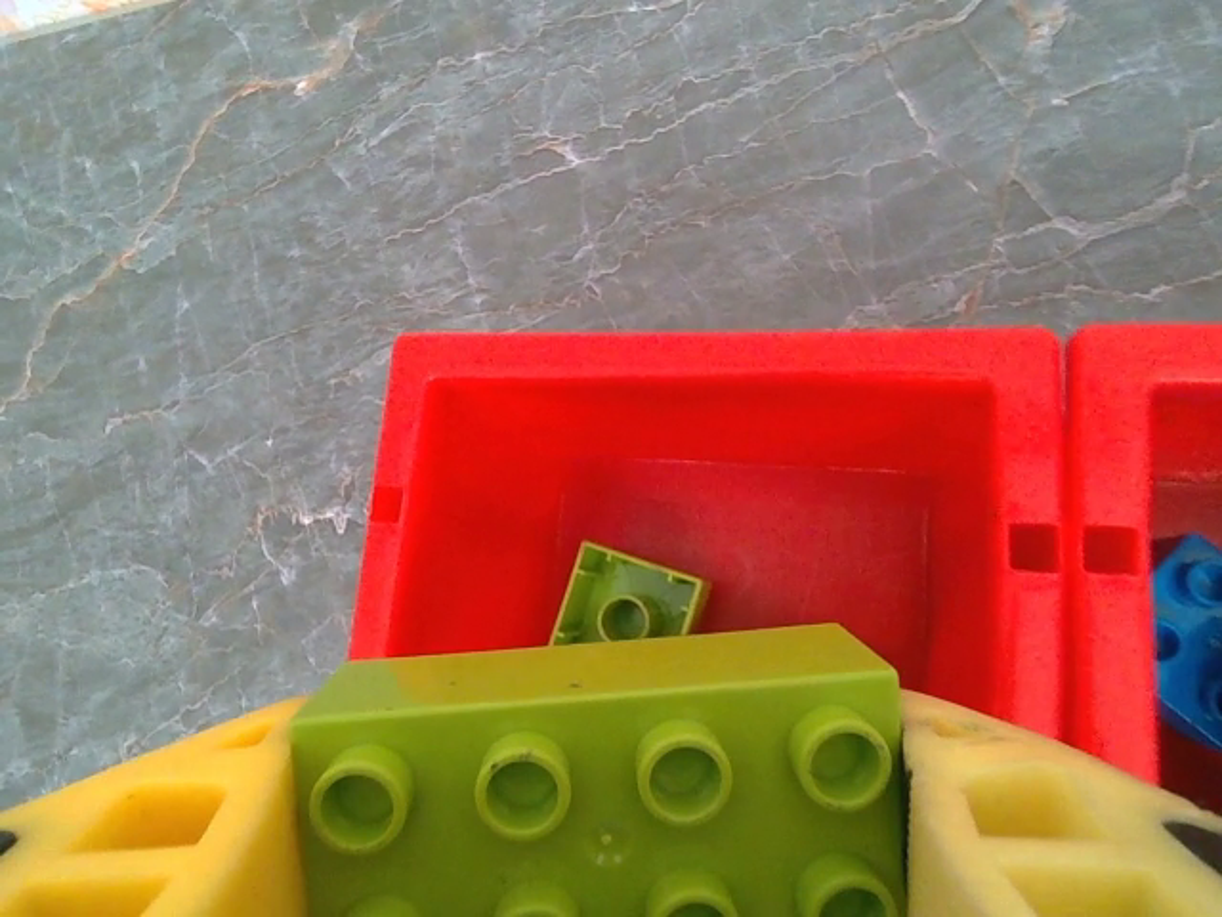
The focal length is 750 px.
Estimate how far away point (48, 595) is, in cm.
27.0
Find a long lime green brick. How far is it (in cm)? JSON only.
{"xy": [602, 767], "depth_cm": 7.7}
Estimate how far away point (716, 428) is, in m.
0.166
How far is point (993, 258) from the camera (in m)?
0.196
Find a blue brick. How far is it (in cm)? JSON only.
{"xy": [1194, 633], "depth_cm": 14.9}
